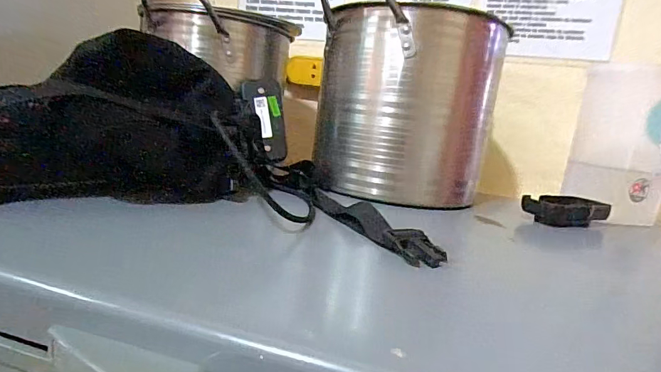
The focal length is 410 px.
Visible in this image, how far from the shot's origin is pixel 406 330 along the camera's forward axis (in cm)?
55.8

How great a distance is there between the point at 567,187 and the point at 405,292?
0.259 metres

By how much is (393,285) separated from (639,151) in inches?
13.35

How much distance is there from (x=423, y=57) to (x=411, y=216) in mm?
193

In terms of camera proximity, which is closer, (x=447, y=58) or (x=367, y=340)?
(x=447, y=58)

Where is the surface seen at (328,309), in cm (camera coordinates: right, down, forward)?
(-0.3, 17.9, 59.0)

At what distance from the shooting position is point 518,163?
0.748 metres

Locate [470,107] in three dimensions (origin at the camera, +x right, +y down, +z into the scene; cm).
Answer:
(16.5, -9.2, 50.1)

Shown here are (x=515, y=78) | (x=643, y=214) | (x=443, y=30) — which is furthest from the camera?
(x=515, y=78)

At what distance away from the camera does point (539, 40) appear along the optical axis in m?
0.716

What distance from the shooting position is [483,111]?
505mm

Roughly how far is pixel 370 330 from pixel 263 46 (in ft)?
1.375

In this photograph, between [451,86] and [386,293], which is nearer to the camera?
[451,86]

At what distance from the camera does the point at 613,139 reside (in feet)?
1.710

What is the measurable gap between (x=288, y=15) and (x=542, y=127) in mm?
506

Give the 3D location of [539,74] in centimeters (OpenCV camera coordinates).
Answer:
(35.4, -18.8, 72.5)

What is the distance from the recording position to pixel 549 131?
73.4cm

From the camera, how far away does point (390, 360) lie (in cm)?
56.6

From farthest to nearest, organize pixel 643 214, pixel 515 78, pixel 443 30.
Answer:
pixel 515 78 > pixel 643 214 > pixel 443 30

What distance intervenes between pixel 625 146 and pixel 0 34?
0.830m

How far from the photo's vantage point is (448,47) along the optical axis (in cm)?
48.6

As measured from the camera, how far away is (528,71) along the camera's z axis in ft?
2.390
